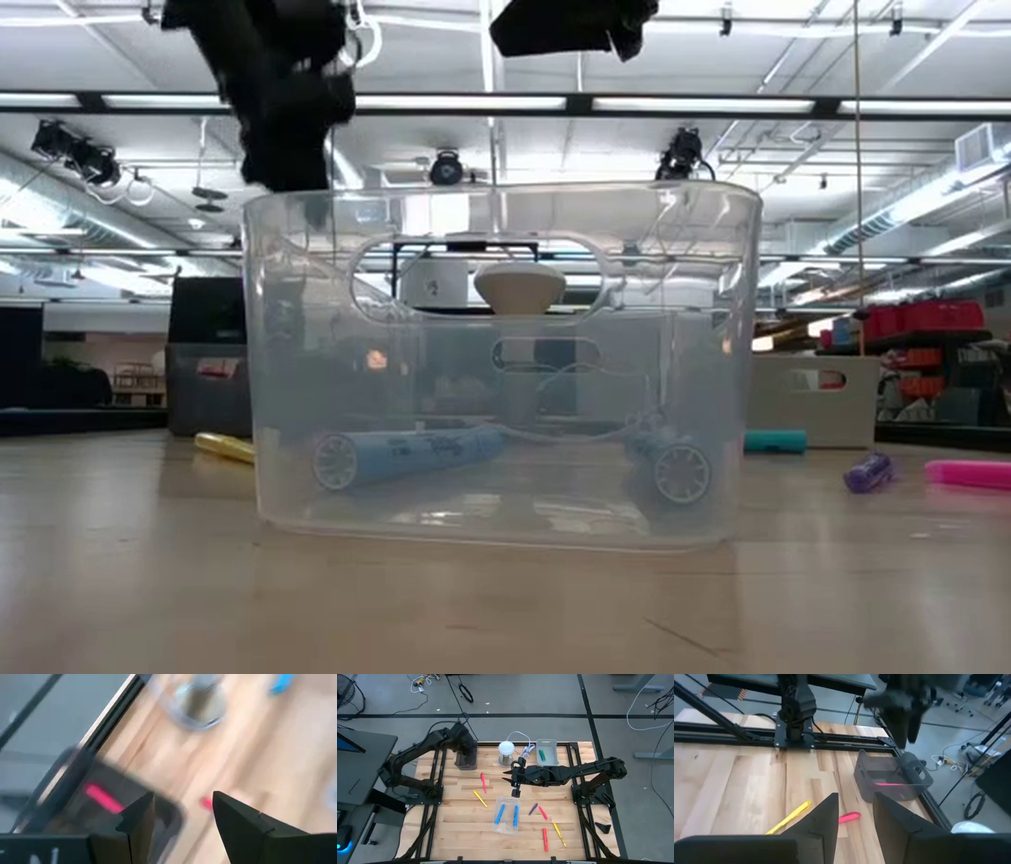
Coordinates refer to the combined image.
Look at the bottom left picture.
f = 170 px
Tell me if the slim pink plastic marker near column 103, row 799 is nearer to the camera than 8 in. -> No.
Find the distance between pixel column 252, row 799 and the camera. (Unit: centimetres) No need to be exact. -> I'd estimate 31 cm.
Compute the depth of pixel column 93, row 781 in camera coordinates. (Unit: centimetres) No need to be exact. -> The camera is 31 cm from pixel column 93, row 781.
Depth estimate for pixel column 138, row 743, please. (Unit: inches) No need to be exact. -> 13 in from the camera.
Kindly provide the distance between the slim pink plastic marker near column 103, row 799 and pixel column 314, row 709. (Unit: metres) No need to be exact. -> ~0.45 m
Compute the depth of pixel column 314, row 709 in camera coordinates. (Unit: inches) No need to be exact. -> It's 13 in away.
